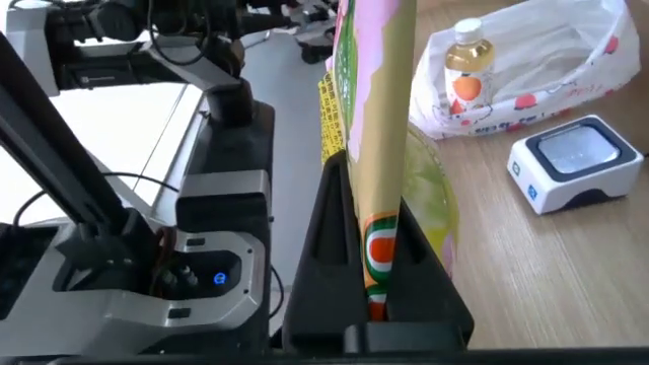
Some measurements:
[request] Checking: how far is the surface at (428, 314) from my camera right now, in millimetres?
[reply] 67 millimetres.
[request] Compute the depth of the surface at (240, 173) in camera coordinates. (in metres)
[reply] 0.56 metres.
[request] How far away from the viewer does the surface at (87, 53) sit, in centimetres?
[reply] 52 centimetres.
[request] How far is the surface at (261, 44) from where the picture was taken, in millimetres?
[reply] 3056 millimetres.
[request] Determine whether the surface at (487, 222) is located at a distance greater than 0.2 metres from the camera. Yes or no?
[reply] Yes.
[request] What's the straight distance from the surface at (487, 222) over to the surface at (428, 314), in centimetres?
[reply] 44 centimetres.
